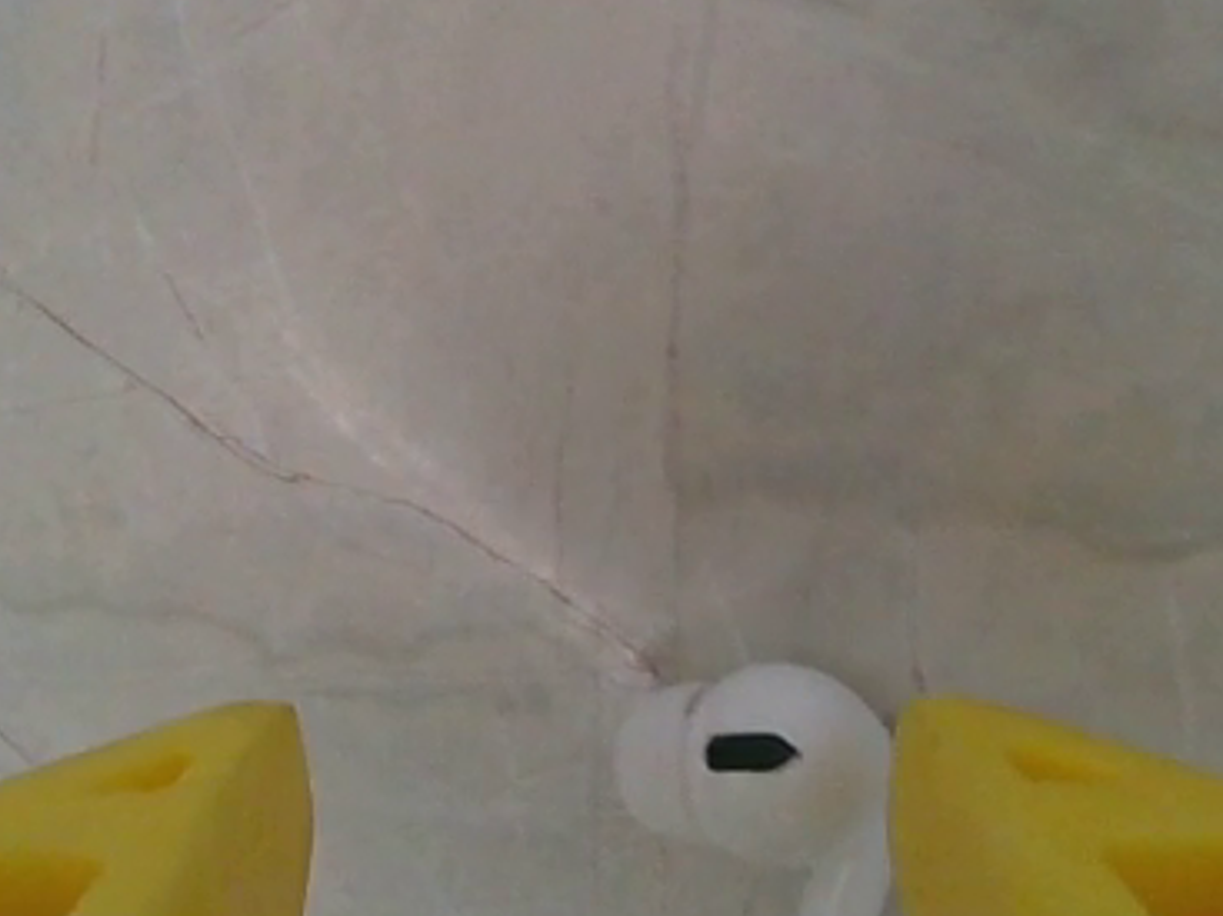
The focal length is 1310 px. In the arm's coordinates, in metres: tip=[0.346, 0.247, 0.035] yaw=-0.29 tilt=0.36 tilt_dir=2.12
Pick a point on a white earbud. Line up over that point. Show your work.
White earbud: pixel (751, 771)
Where the gripper would land: (661, 629)
Offset right in the image ≈ 0.009 m
Offset up in the image ≈ -0.006 m
Image right, in the arm's axes = (cos(yaw), sin(yaw)) = (cos(-0.29), sin(-0.29)) = (0.958, -0.286)
Image up, in the arm's axes = (-sin(yaw), cos(yaw)) = (0.286, 0.958)
Move = offset right × image right + offset up × image up = 0.009 × (0.958, -0.286) + (-0.006) × (0.286, 0.958) = (0.007, -0.008) m
Target = tip + move = (0.346, 0.247) + (0.007, -0.008) = (0.353, 0.239) m
Distance to move = √(0.007² + (-0.008)²) = 0.011 m
Already lined up (within 0.02 m)? 0.011 < 0.02, so yes
